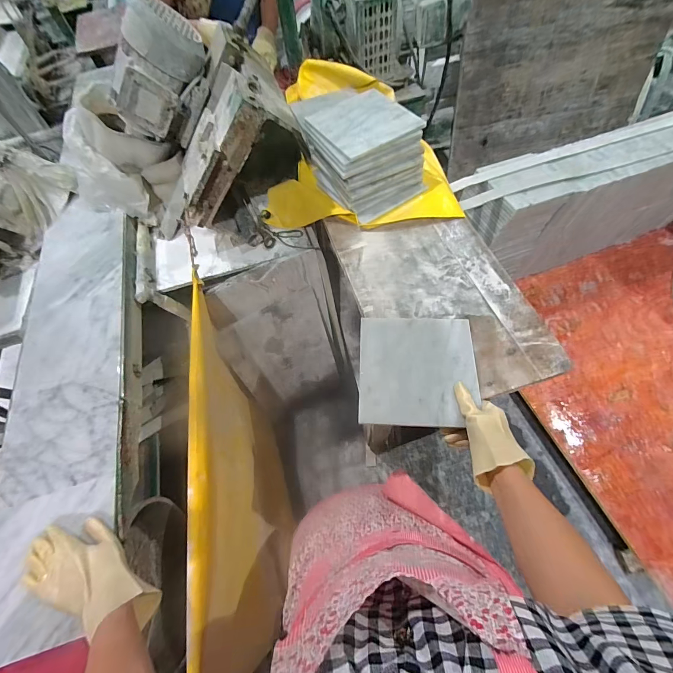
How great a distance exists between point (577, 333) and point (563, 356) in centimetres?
77.7

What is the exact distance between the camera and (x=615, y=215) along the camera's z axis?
1.15m

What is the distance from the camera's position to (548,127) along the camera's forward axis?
4.815ft

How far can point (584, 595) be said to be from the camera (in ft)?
1.00

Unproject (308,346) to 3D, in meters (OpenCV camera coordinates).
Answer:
(-0.092, 0.032, 1.083)

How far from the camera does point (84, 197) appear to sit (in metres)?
0.90

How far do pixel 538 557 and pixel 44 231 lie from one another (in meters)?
1.24

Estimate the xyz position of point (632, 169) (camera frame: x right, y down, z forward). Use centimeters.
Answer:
(87.1, -49.1, 97.7)

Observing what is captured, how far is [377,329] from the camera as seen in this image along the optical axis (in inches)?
24.42

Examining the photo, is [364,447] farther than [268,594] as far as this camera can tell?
Yes

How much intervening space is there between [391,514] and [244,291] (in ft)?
2.00

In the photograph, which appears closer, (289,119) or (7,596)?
(7,596)

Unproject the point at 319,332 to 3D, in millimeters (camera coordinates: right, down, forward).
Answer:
(-57, -14, 1074)

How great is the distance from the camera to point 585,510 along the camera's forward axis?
3.711 feet

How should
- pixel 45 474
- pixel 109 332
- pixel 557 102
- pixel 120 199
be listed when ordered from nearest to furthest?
1. pixel 45 474
2. pixel 109 332
3. pixel 120 199
4. pixel 557 102

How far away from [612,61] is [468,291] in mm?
1437

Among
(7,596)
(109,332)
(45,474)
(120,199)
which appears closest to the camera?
(7,596)

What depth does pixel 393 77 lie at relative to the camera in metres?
1.02

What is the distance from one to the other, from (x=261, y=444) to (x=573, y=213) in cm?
125.2

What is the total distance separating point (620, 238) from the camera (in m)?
1.33

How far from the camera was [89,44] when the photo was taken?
159.3cm

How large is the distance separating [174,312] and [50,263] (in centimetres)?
31.2

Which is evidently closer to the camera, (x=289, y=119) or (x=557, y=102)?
(x=289, y=119)
